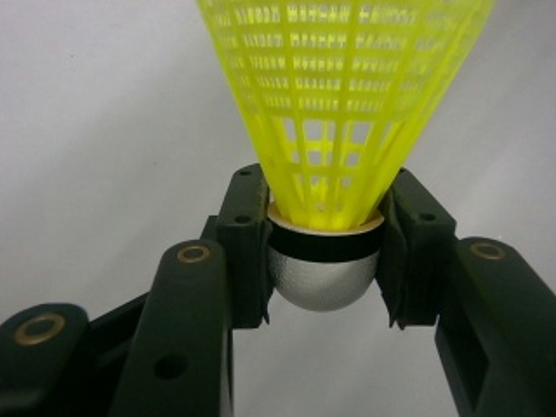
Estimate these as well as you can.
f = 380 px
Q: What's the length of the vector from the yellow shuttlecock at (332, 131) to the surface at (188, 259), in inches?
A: 1.5 in
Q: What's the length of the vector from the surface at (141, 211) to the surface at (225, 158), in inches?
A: 1.6 in
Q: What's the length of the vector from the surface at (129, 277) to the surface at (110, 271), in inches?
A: 0.3 in
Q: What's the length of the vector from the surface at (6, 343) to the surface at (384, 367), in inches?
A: 5.4 in
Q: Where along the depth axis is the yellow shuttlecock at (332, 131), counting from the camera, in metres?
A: 0.073 m
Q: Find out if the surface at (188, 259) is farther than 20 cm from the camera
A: no
